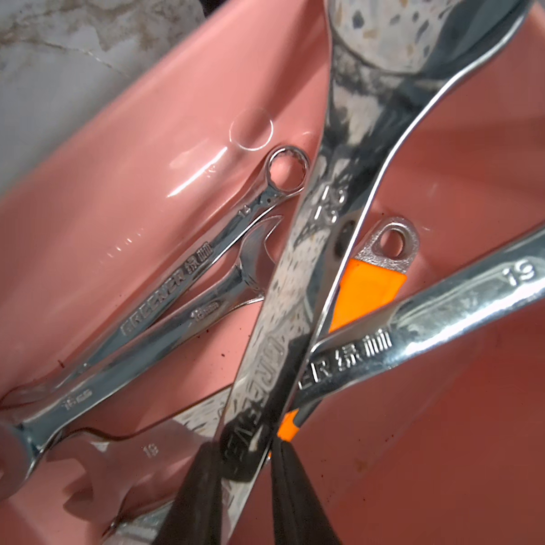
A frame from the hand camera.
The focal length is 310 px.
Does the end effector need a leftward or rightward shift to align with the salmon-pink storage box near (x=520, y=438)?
right
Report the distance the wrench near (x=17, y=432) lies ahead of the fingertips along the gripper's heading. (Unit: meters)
0.020m
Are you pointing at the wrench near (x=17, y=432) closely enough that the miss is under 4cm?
no
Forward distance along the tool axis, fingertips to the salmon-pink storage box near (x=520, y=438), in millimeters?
13mm
